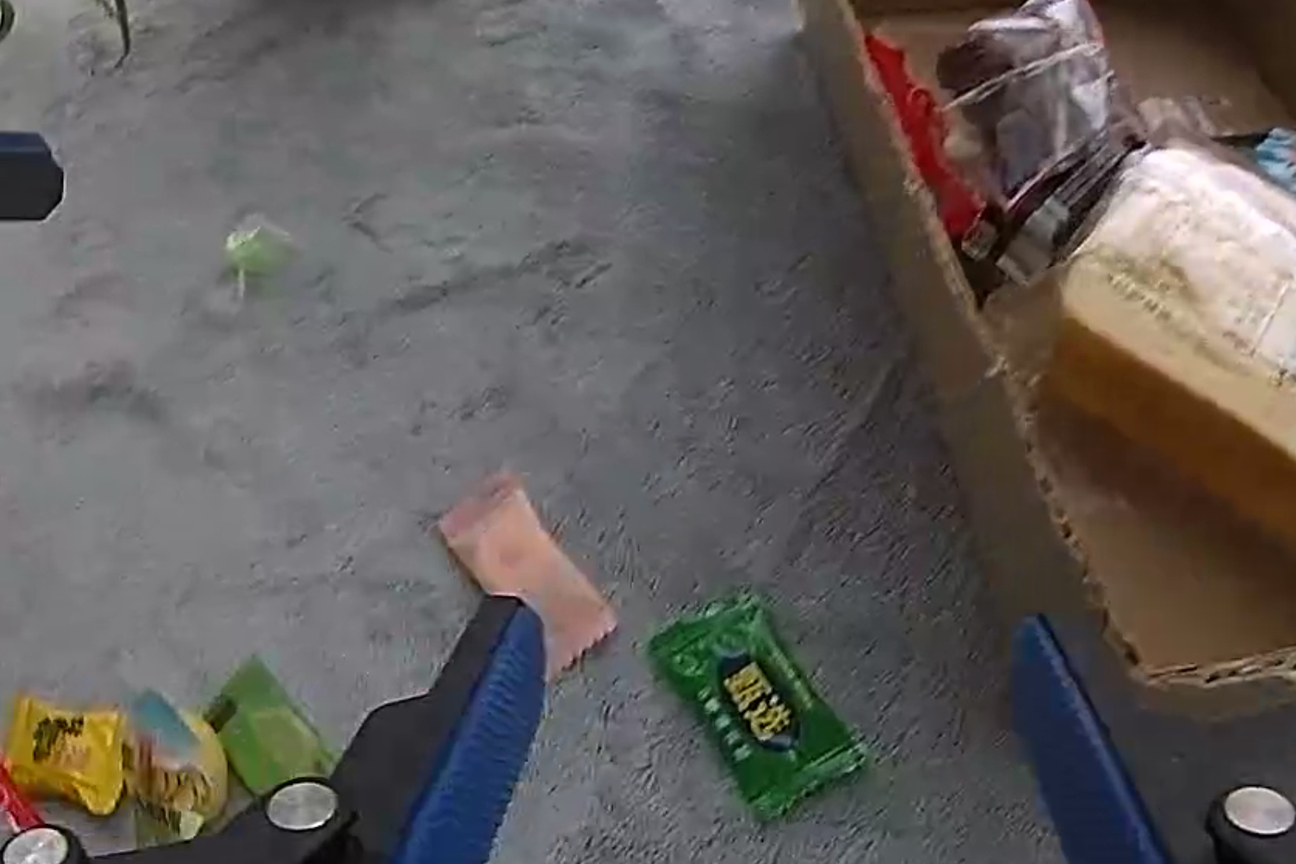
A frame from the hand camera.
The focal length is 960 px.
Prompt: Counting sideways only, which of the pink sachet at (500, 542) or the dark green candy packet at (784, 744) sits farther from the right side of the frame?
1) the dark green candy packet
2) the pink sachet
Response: 2

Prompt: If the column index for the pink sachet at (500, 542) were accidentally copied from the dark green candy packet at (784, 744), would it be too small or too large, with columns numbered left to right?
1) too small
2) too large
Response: 2

